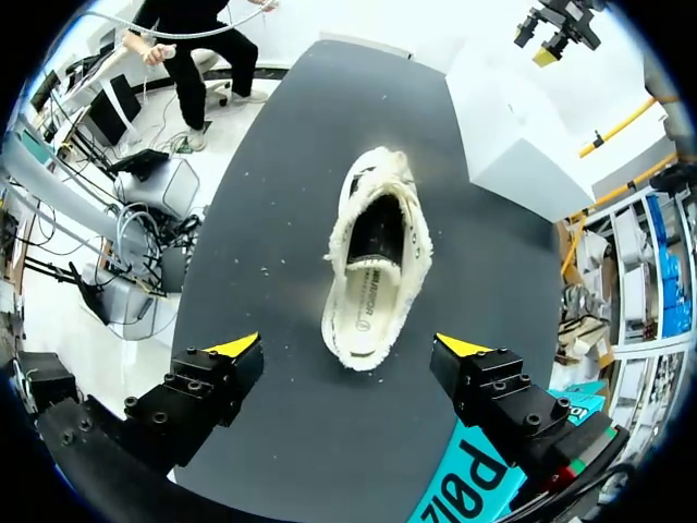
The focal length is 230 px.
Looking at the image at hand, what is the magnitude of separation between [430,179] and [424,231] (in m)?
0.180

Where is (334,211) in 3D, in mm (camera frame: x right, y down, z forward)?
(-17, -59, 292)

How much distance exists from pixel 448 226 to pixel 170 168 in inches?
40.06

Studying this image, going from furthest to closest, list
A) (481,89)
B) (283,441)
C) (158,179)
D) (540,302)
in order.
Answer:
1. (158,179)
2. (540,302)
3. (481,89)
4. (283,441)

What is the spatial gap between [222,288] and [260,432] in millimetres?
189

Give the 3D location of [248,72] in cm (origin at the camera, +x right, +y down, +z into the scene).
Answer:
(-61.3, -114.2, 97.2)

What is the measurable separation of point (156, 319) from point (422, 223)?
3.661 ft

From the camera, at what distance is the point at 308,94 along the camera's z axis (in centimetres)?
34.0

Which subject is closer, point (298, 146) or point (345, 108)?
point (298, 146)

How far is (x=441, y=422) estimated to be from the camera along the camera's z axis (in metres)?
0.249

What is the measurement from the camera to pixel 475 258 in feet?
1.034

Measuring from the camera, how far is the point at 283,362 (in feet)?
0.785

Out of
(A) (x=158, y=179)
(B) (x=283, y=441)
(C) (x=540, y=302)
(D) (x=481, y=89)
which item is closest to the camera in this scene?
(B) (x=283, y=441)

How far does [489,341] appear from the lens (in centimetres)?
28.9

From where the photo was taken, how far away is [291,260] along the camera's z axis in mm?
268

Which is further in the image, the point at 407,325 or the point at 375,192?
the point at 407,325

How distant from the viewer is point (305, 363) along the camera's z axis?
0.799 ft

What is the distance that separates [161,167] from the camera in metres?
0.682

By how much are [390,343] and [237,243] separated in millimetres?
212

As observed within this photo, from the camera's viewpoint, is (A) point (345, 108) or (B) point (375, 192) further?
(A) point (345, 108)

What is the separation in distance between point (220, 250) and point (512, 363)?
11.68 inches

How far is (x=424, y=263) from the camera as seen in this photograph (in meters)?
0.194

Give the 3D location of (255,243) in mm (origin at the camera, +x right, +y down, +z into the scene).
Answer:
(-114, -18, 265)
